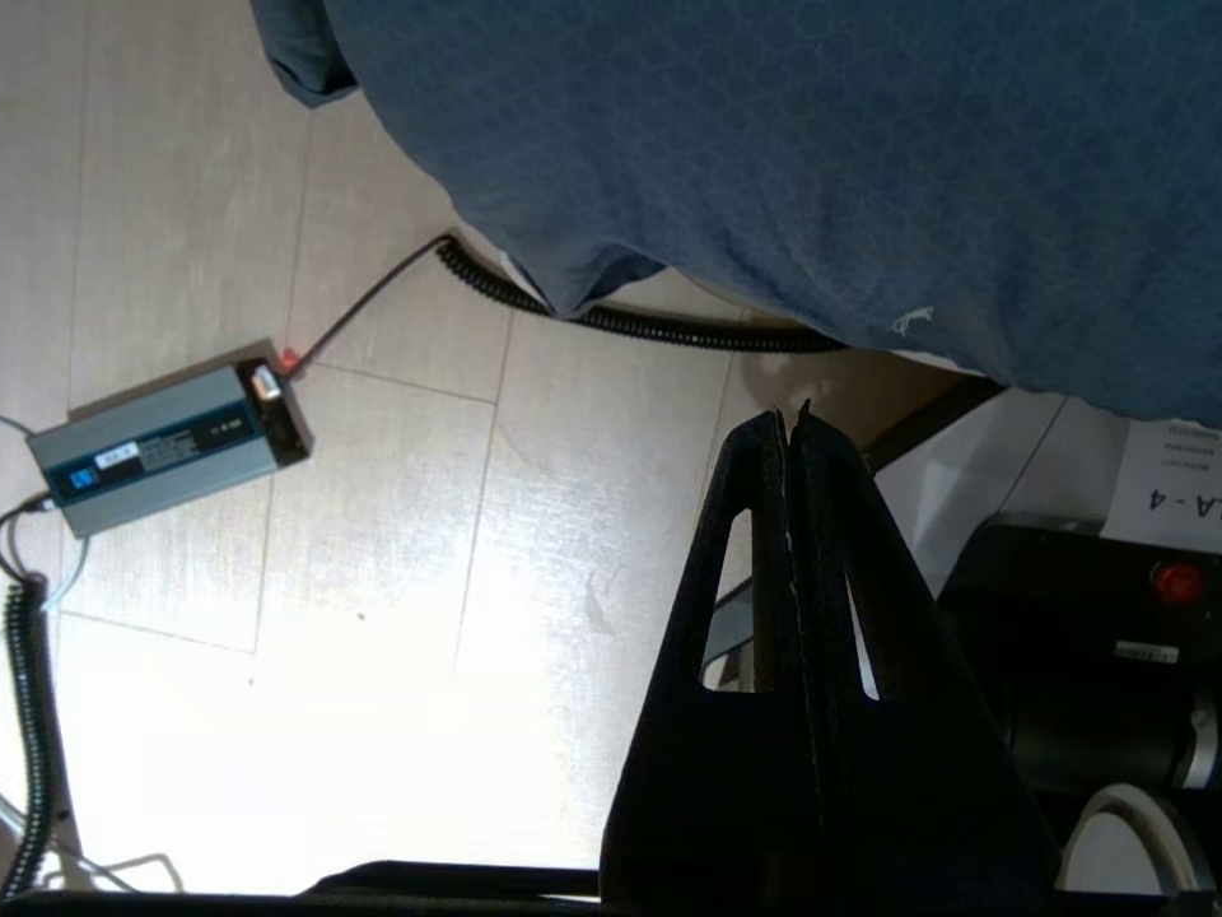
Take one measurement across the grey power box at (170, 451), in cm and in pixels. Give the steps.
Actual size ≈ 10.4 cm
Edges: (150, 391), (188, 501)
Apparent size = √((188 - 150)² + (501 - 391)²) = 116 px
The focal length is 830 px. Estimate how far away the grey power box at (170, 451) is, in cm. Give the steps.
Distance = focal length × actual size / apparent size = 830 × 10.4 / 116 = 74.4 cm
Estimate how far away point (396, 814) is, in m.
0.895
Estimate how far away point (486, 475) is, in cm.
76.9
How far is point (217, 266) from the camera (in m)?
0.740
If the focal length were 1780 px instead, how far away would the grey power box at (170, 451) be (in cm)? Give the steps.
Distance = focal length × actual size / apparent size = 1780 × 10.4 / 116 = 159.6 cm
